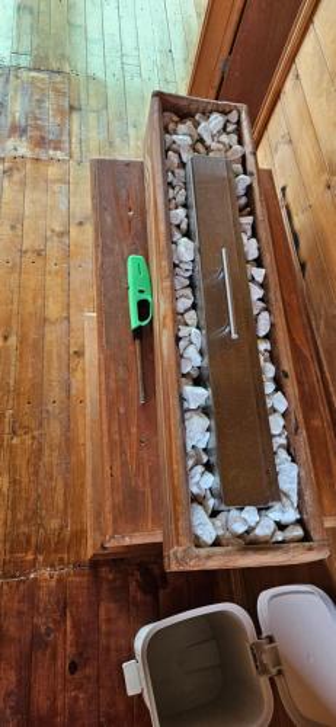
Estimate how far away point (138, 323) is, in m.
0.952
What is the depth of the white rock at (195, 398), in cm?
80.5
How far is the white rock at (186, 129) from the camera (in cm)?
103.8
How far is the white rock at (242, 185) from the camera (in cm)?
99.6
